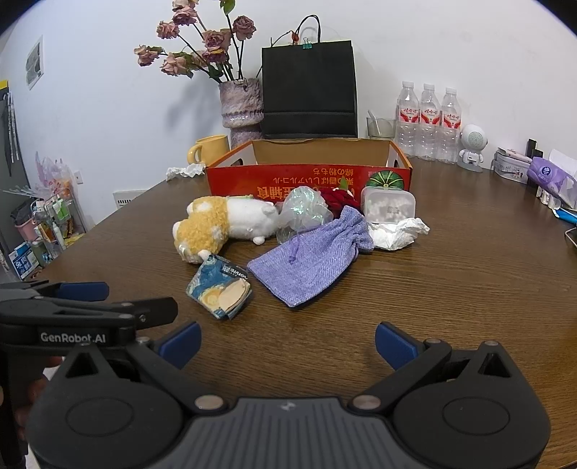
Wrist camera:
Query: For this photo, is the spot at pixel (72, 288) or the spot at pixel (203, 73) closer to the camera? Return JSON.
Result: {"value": "spot at pixel (72, 288)"}
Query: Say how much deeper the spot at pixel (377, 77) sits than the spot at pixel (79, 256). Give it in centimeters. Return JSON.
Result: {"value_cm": 24.1}
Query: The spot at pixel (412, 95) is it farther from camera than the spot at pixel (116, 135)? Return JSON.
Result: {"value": false}
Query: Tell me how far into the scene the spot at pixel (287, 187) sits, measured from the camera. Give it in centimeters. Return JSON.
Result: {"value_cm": 40.4}
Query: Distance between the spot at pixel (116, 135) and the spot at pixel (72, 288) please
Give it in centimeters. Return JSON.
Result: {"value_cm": 119.4}
